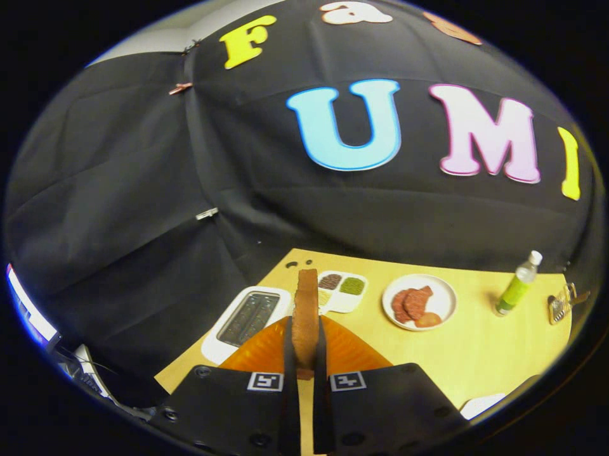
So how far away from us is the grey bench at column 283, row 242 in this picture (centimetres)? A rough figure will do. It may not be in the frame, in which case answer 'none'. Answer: none
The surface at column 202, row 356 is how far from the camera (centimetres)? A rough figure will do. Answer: It's roughly 39 cm from the lens.
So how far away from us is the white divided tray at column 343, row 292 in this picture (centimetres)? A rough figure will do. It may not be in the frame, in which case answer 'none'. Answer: 54 cm or so.
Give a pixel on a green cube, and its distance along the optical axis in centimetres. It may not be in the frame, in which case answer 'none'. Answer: none
